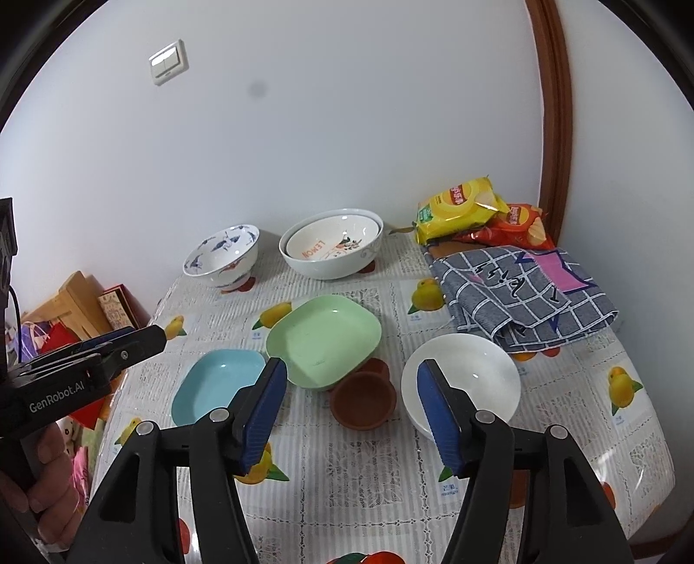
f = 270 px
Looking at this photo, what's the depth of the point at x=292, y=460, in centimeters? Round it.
26 cm, roughly.
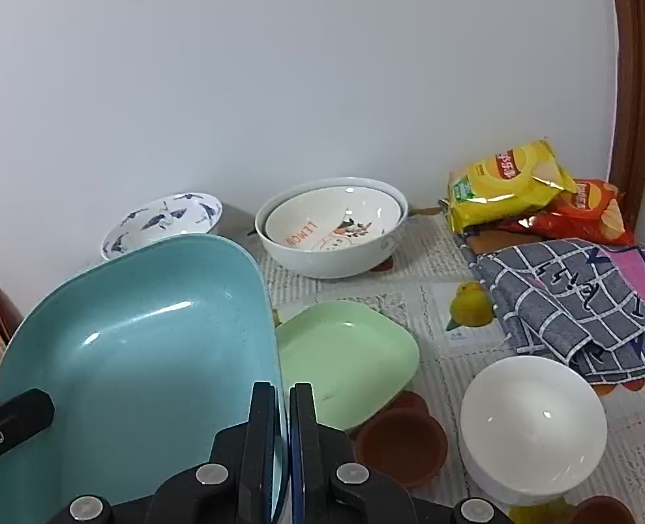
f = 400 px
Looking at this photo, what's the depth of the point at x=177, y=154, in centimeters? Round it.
57 cm, roughly.
